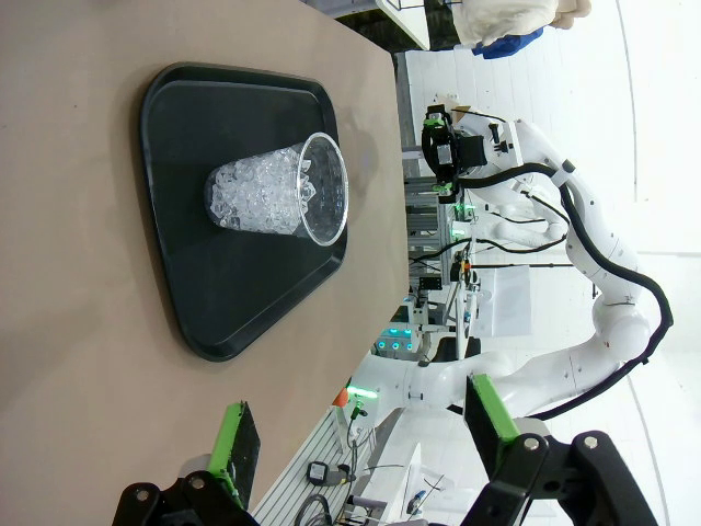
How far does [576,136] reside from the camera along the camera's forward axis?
3382mm

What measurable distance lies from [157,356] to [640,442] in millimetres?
3180

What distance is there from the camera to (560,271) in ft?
11.532

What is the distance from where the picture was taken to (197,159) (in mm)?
322

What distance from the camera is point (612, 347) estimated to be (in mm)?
596

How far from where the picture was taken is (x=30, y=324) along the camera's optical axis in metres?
0.184

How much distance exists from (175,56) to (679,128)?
4423mm

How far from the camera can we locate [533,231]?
2235 mm

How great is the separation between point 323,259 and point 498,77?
381.4 cm

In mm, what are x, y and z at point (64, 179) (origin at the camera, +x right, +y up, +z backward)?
(-189, 60, -204)

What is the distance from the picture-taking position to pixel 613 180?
11.038 feet

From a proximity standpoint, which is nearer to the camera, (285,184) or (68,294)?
(68,294)

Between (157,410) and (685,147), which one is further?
(685,147)

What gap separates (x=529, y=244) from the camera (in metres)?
2.201

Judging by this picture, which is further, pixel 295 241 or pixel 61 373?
pixel 295 241

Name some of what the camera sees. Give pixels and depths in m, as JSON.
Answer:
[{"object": "tray", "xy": [170, 274], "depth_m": 0.289}, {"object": "cup", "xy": [279, 197], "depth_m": 0.296}]

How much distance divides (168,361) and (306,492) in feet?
1.947

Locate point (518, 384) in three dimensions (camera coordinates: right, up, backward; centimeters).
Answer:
(32.9, -22.7, -72.7)
